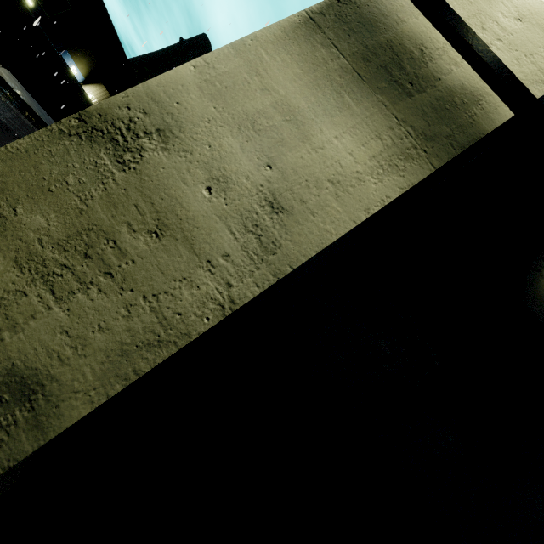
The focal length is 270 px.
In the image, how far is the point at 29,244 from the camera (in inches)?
33.7

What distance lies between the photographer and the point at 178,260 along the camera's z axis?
2.94 ft

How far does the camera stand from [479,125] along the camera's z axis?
1.15 m

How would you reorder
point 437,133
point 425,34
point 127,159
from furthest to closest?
point 425,34, point 437,133, point 127,159

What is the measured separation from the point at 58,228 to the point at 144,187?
299mm

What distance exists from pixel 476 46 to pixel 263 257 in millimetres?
1320

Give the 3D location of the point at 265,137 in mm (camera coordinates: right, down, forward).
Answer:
(-24, -509, 1027)

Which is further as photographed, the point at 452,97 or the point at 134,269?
the point at 452,97

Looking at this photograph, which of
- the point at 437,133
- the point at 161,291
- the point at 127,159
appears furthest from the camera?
the point at 437,133

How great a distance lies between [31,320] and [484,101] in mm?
1896

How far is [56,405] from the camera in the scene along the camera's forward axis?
772 mm

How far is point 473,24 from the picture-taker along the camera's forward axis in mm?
1271

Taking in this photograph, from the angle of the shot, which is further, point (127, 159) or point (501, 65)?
point (501, 65)

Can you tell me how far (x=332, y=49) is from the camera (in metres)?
1.15

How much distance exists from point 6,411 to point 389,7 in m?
2.10

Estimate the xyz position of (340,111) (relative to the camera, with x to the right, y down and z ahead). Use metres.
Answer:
(0.27, -0.64, 1.09)

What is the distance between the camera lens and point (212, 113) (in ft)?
3.36

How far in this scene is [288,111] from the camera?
1.06 meters

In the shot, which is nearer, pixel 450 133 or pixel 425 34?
pixel 450 133

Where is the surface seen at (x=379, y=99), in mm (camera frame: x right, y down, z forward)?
(443, -713, 1121)

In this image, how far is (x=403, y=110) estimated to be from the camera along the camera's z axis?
1.12 metres

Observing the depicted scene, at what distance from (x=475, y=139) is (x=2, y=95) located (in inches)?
955

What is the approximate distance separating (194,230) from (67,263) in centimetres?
40
